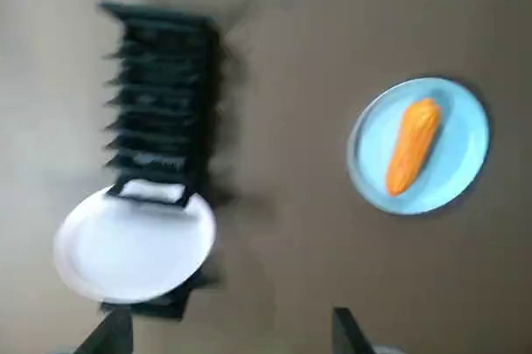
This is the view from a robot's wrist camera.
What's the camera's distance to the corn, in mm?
~443 millimetres
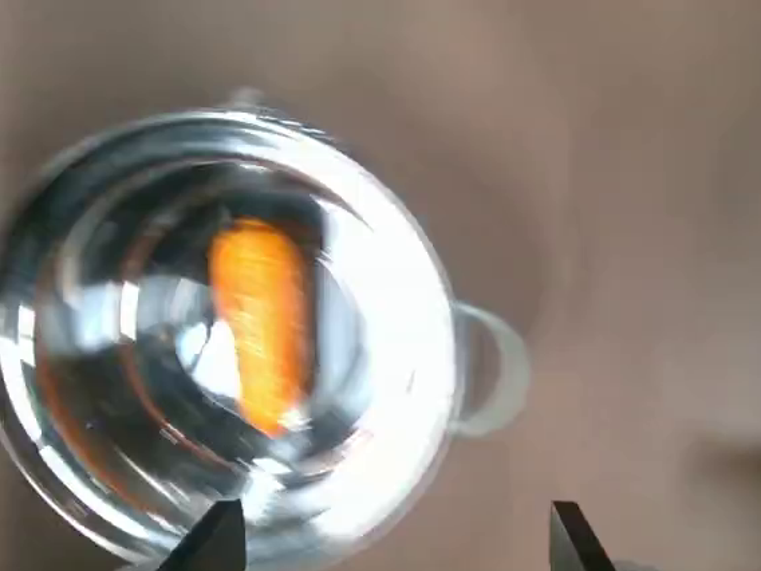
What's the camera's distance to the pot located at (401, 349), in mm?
~346 millimetres
